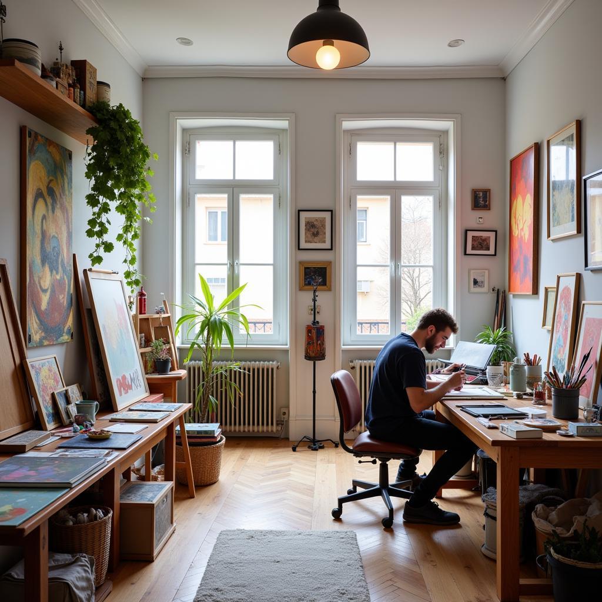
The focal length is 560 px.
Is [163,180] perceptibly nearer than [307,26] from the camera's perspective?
No

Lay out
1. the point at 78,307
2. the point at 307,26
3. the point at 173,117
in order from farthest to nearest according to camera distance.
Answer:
the point at 173,117 > the point at 78,307 > the point at 307,26

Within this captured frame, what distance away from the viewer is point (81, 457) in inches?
96.3

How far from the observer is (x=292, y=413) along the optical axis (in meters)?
5.20

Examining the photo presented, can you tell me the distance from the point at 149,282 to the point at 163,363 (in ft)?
3.72

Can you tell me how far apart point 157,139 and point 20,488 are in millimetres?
3855

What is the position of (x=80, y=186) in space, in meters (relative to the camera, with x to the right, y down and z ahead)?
(-1.46, -0.76, 3.73)

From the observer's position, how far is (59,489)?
2066mm

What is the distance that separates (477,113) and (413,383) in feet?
10.1

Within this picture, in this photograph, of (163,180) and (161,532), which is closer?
(161,532)

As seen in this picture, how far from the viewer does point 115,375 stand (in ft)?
11.8

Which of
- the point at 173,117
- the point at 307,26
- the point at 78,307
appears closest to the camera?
the point at 307,26

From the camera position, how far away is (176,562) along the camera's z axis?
2.87 metres

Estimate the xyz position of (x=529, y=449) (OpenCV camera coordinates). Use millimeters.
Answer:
(1031, 670, 2549)

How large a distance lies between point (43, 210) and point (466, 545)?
3.02 m

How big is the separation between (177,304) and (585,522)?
3.85m

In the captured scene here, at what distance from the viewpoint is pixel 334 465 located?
14.8 feet

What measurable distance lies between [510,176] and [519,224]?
525 millimetres

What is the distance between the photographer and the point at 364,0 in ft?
12.9

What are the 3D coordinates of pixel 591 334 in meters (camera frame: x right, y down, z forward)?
(1.72, 0.20, 3.33)

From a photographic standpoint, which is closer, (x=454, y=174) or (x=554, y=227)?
(x=554, y=227)

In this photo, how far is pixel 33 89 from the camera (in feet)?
9.04

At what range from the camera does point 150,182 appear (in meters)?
5.20
